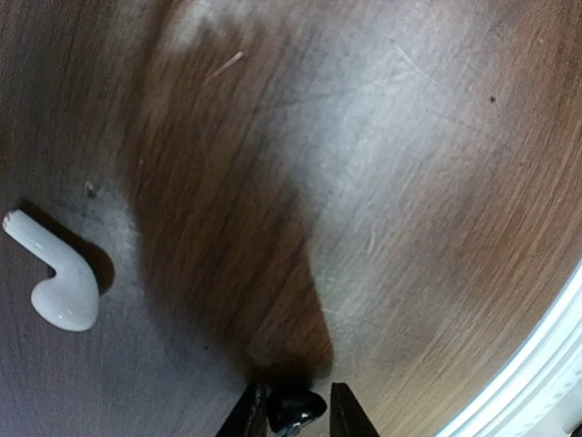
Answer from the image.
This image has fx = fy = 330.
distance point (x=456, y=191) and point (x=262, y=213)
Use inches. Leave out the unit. 1.9
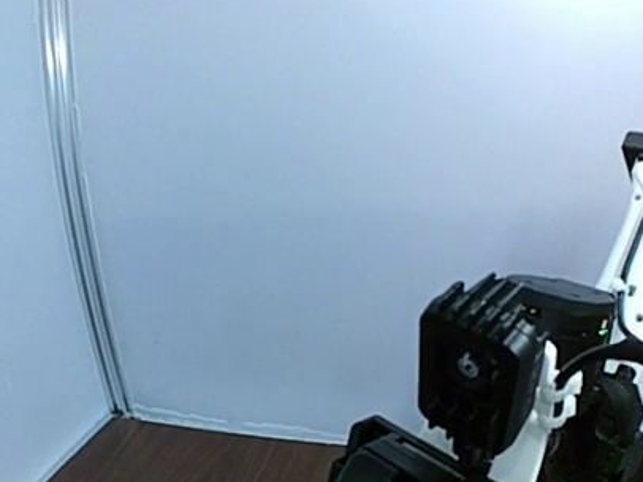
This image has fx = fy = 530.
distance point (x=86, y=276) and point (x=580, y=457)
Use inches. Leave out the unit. 30.3
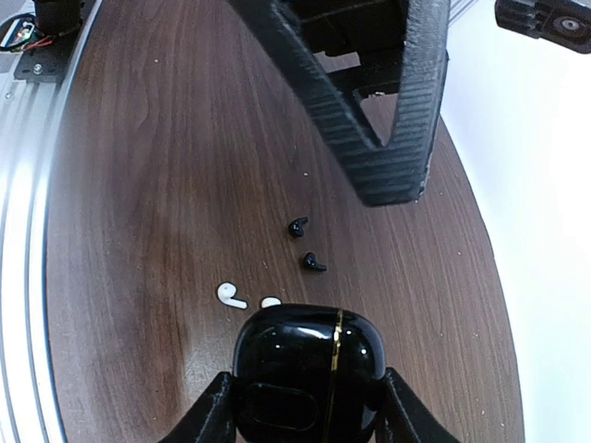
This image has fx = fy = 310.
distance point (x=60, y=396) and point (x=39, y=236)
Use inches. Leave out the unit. 5.5
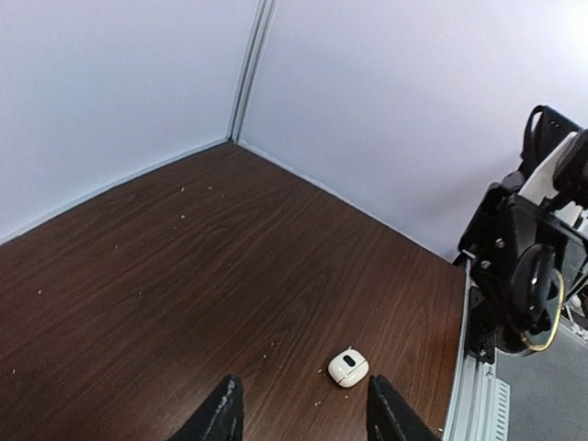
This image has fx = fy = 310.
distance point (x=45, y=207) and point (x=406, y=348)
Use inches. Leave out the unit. 25.9
